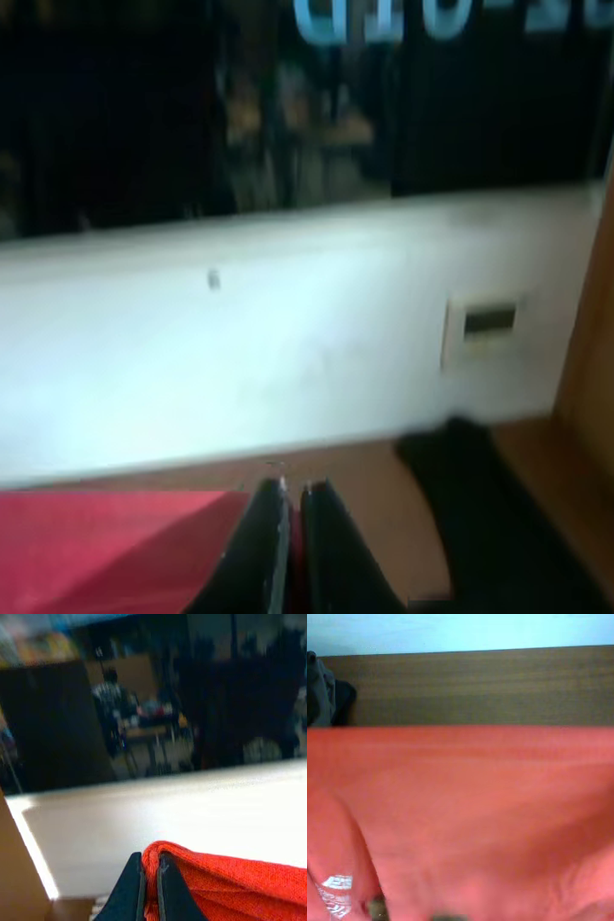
In the comparison between pixel (548, 400) and pixel (459, 543), the closer to the camera is pixel (459, 543).
In the comparison between pixel (353, 389) and pixel (41, 350), the closer to the camera is pixel (41, 350).
From the lens, pixel (498, 178) is about 79.8 cm away.
The camera sees pixel (282, 350) at a depth of 82.5 cm.
The estimated depth of pixel (510, 234) from the camera is 78.7 cm.
The segment joining pixel (41, 350) and pixel (548, 400) has a length of 82.5 cm.
In the real scene, pixel (353, 389) and pixel (498, 178) are separated by 38.5 cm, point to point.
